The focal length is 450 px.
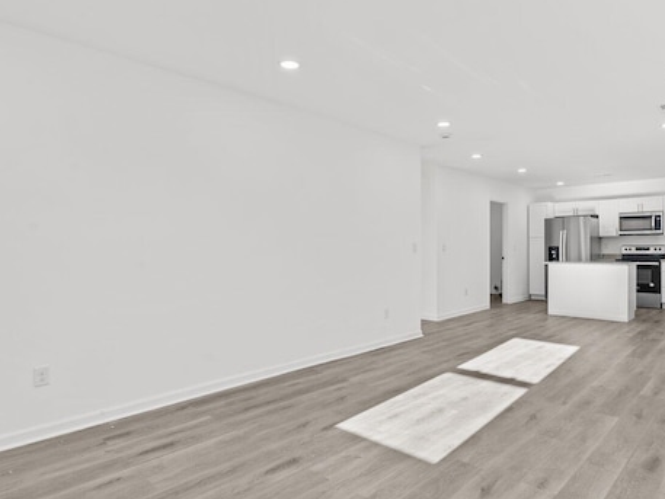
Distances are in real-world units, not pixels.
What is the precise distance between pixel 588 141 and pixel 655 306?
4.21 meters

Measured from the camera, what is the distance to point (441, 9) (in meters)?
2.52

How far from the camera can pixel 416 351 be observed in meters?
5.02

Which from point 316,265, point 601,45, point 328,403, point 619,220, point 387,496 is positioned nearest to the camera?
point 387,496

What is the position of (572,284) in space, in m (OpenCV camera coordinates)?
(3.95, 0.57, 7.05)

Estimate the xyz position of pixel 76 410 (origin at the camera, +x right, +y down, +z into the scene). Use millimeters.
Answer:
(-1663, 1065, 3189)

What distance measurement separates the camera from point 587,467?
2.28 metres

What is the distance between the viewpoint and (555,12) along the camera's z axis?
248cm

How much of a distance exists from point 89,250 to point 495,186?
7.20m

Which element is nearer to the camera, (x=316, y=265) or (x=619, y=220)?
(x=316, y=265)

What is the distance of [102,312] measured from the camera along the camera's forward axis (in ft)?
10.9

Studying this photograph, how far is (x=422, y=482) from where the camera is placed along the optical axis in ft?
7.37

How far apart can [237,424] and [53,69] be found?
8.52 ft

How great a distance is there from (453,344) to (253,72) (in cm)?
365

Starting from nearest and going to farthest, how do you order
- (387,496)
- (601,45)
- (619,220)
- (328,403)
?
(387,496) → (601,45) → (328,403) → (619,220)

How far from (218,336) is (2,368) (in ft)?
4.57

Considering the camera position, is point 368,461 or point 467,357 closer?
point 368,461

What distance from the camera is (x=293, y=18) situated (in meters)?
2.72

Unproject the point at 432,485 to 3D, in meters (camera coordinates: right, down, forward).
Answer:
(0.51, 1.18, 2.21)

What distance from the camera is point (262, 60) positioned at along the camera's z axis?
3357 millimetres

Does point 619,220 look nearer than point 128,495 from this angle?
No

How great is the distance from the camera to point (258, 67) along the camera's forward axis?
3495mm

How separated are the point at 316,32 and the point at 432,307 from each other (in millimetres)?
4976
